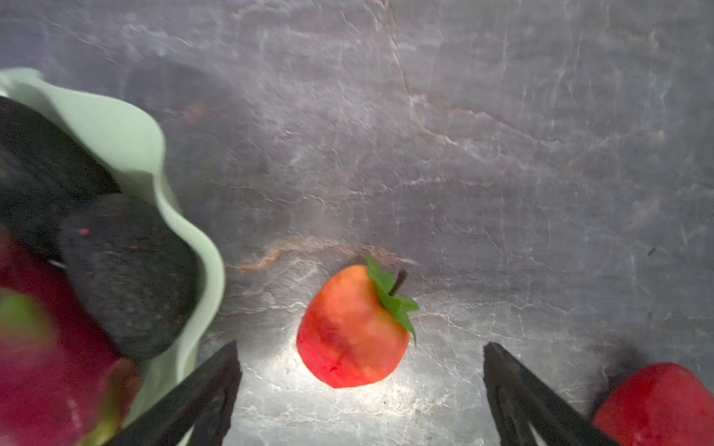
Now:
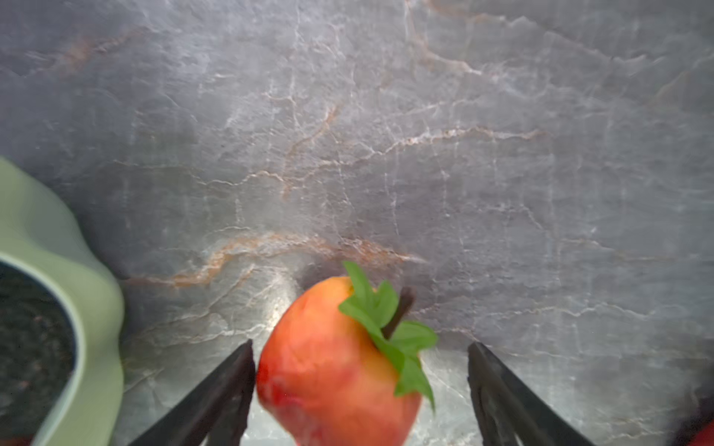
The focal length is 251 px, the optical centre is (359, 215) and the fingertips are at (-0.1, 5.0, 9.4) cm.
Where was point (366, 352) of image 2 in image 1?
[377, 307]
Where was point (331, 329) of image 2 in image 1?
[357, 291]
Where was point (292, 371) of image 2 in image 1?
[333, 313]
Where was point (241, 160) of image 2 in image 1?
[297, 187]
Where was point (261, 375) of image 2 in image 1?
[311, 320]
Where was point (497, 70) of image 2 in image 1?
[467, 143]
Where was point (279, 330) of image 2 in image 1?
[324, 291]
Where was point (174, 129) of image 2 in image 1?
[255, 163]
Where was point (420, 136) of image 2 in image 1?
[417, 180]
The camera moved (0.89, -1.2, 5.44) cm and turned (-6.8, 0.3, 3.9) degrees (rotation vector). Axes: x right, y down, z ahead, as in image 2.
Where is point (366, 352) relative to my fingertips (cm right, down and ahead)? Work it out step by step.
Match in image 1: (377, 307)
Lens distortion: small
Without the rotation = (377, 307) rotated by (6.8, -0.3, -3.9) degrees = (380, 273)
Disparity in y = 273 - 352 = -79 px
Pixels from centre = 273 - 215 = 58 px
Depth = (focal length · move down - pixels from centre · move ahead) / disparity = (251 · (-1.2) - 58 · 5.44) / (-79) = (-301.2 - 315.52) / (-79) = -616.72 / (-79) = 7.8 cm
Right of the camera ≈ 0.2 cm
Down from the camera ≈ 4.0 cm
From the fingertips = (right, down, depth) - fingertips = (0.2, 4.0, 7.8) - (-0.1, 5.0, 9.4) = (0.3, -1.0, -1.6) cm
Between the fingers? maybe
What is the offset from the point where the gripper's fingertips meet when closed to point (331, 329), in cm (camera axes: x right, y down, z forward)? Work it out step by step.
Match in image 1: (357, 291)
Lens distortion: small
Without the rotation = (357, 291) rotated by (6.8, -0.3, -3.9) degrees = (360, 259)
Disparity in y = 259 - 329 = -70 px
Pixels from centre = 259 - 215 = 44 px
Depth = (focal length · move down - pixels from centre · move ahead) / disparity = (251 · (-1.2) - 44 · 5.44) / (-70) = (-301.2 - 239.36) / (-70) = -540.56 / (-70) = 7.7 cm
Right of the camera ≈ -0.9 cm
Down from the camera ≈ 3.3 cm
From the fingertips = (right, down, depth) - fingertips = (-0.9, 3.3, 7.7) - (-0.1, 5.0, 9.4) = (-0.8, -1.7, -1.7) cm
Between the fingers? no
